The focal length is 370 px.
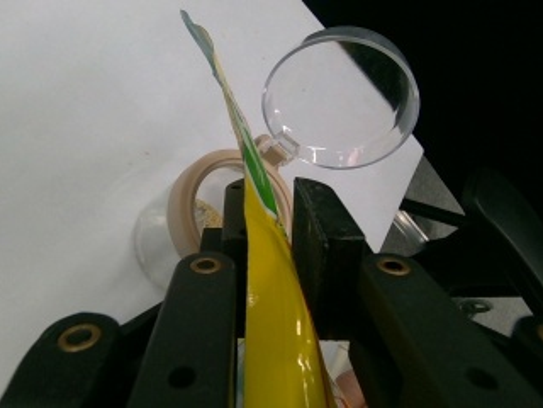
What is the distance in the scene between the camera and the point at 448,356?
0.182ft

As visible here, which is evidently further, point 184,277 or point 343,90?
point 343,90

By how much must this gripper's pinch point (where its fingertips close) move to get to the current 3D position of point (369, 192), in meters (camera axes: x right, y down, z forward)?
(0.108, -0.014, 0.311)

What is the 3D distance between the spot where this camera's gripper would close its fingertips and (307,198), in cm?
1.6

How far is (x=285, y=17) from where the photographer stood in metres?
0.422

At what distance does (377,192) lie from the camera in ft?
1.416

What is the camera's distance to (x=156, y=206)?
277 millimetres

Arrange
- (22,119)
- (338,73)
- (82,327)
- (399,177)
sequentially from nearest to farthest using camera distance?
(82,327), (338,73), (22,119), (399,177)

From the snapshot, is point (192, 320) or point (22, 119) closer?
point (192, 320)

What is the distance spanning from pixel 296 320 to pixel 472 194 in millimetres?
399

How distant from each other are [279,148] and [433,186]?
151.4 cm

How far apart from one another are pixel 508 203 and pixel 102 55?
455 millimetres

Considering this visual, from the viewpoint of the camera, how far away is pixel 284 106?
0.205 m

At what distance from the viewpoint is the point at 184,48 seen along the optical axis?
1.079ft

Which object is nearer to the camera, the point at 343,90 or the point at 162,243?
the point at 343,90

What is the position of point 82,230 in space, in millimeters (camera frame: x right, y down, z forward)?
(-129, 18, 241)

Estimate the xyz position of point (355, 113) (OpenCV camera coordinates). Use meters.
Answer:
(0.045, -0.049, 0.203)

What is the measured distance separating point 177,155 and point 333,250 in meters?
0.241

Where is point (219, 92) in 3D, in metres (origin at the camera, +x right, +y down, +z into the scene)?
(-0.049, -0.104, 0.340)

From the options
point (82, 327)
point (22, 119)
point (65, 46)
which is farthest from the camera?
point (65, 46)

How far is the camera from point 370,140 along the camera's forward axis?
0.207 meters

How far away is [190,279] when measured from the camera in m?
0.070

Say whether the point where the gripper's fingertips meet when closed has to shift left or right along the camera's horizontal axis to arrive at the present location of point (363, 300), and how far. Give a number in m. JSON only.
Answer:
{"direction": "right", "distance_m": 0.019}

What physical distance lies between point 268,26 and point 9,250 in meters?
0.332

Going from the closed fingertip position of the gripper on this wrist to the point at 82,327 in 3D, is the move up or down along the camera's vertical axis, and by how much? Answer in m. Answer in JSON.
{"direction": "down", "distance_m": 0.019}

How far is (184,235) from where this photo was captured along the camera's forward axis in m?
0.187

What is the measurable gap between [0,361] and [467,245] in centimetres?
51.5
